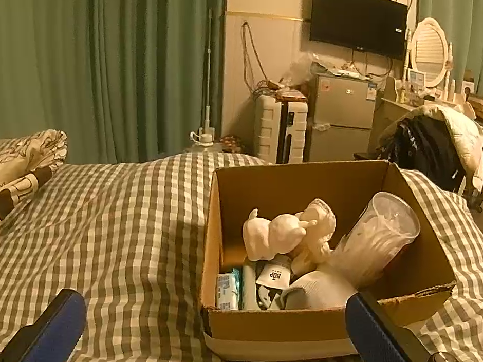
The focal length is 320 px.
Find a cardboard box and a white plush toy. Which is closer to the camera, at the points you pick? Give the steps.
Cardboard box: at (416, 283), depth ≈ 25.7 cm
White plush toy: at (274, 237), depth ≈ 30.9 cm
Compare the depths: 25.7 < 30.9
Closer: cardboard box
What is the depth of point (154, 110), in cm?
213.2
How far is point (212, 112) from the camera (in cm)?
213.9
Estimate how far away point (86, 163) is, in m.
2.011
